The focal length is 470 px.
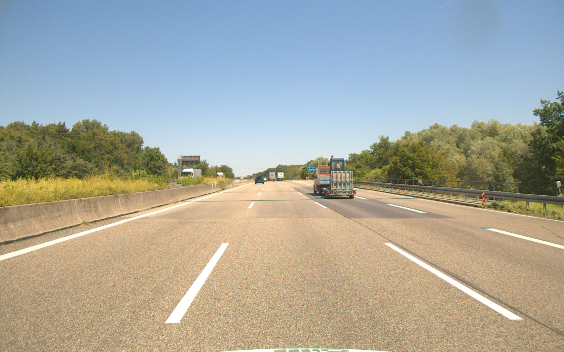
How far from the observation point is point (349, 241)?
1142 cm

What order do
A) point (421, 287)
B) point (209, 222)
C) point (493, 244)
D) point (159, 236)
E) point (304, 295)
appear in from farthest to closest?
1. point (209, 222)
2. point (159, 236)
3. point (493, 244)
4. point (421, 287)
5. point (304, 295)

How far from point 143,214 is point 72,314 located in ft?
47.7

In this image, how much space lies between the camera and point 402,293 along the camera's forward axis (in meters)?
6.34

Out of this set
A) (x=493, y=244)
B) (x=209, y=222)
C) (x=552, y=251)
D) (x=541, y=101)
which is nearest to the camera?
(x=552, y=251)

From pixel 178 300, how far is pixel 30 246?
20.5ft

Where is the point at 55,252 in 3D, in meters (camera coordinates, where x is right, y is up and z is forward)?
(-4.70, -1.53, 9.64)

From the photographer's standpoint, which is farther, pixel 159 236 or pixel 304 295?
pixel 159 236

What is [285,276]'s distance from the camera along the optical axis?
738 cm

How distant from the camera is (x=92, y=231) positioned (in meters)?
13.3

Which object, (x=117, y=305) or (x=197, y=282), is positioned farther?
(x=197, y=282)

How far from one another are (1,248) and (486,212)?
17656mm

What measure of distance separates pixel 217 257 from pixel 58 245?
415 cm

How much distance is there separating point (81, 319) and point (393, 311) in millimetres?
3486

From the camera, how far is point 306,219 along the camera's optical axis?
1707 centimetres

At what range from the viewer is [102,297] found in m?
6.15

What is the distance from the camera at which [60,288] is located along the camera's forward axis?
21.5 ft

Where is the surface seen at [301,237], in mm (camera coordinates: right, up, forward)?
(376, -1560, 12028)

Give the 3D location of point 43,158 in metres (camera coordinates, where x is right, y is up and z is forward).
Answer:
(-37.48, 2.09, 73.22)

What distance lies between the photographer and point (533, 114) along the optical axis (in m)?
28.3

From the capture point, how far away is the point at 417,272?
772 cm

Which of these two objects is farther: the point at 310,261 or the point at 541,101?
the point at 541,101

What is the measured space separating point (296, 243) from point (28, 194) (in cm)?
736
